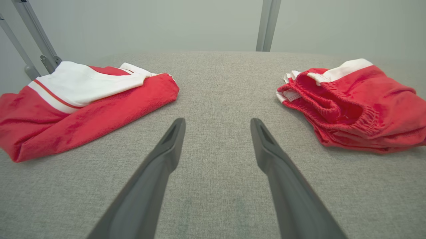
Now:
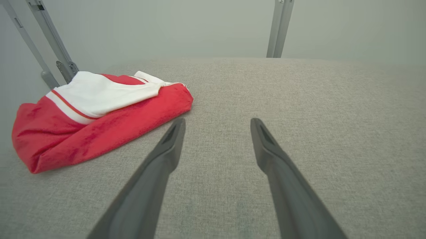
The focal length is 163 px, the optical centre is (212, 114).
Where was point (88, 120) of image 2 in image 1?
[72, 110]
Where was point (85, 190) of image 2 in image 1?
[68, 177]
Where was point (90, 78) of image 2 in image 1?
[74, 68]
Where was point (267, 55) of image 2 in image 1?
[256, 50]
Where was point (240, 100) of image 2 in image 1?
[226, 90]
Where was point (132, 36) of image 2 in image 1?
[120, 29]
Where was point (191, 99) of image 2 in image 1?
[176, 88]
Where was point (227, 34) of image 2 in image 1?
[216, 28]
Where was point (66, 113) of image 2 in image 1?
[49, 102]
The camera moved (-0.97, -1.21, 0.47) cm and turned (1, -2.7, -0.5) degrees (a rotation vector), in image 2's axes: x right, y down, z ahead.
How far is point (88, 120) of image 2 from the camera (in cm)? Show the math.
In image 1: (72, 110)
Lens distortion: too large to triangulate
Depth by eye ≈ 20.4 cm
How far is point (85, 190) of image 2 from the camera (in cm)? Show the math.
In image 1: (68, 177)
Lens distortion: too large to triangulate
Depth by eye ≈ 16.9 cm
